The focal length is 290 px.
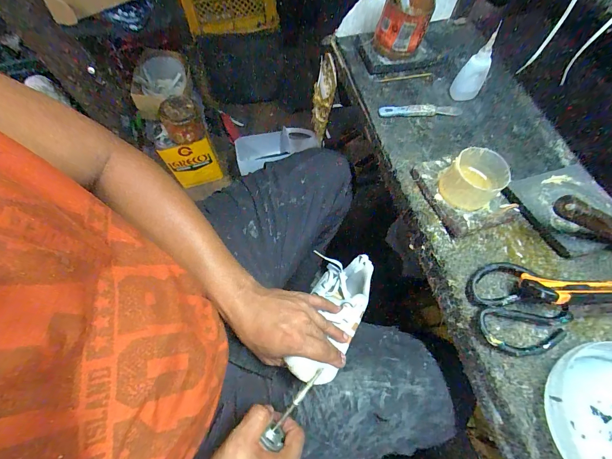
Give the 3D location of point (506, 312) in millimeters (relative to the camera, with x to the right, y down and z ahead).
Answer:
(228, 94, 333)

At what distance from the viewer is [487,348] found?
1.082ft

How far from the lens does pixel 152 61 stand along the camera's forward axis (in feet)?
2.93

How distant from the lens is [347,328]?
0.41m

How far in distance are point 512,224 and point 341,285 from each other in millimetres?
248

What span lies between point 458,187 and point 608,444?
0.958 ft

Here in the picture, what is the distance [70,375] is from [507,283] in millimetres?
435

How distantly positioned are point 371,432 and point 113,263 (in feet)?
1.14

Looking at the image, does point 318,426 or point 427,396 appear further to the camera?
point 427,396

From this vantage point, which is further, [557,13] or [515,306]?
[557,13]

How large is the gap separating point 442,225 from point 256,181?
296 millimetres

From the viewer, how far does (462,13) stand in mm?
558

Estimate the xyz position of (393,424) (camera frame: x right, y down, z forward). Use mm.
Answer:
(108, 241, 363)

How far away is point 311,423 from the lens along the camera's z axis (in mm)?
346

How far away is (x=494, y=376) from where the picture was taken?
1.045 ft

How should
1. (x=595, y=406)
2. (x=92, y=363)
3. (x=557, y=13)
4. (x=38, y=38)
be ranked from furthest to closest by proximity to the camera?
(x=38, y=38)
(x=557, y=13)
(x=595, y=406)
(x=92, y=363)

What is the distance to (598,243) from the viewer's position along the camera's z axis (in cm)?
36.5

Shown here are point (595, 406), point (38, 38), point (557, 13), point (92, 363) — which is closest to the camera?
point (92, 363)

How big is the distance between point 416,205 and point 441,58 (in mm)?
309

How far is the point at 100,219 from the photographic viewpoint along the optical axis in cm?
27.5

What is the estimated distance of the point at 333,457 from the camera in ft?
1.16

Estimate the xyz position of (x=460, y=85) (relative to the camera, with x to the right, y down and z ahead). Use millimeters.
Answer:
(250, -233, 475)

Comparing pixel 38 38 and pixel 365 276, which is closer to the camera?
pixel 365 276
